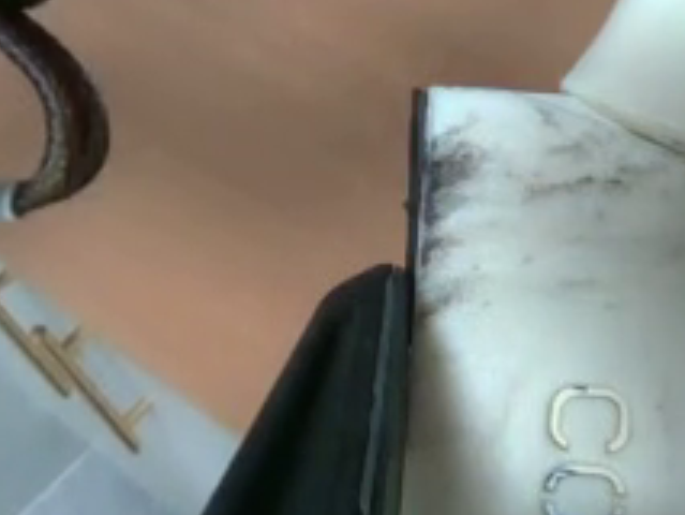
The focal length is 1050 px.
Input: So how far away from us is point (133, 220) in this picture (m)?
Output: 0.596 meters.
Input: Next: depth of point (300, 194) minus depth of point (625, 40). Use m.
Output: 0.441 meters.
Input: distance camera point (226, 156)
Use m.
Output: 0.614 meters.
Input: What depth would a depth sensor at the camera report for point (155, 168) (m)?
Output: 0.622 meters.
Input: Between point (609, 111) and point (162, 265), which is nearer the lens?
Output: Point (609, 111).
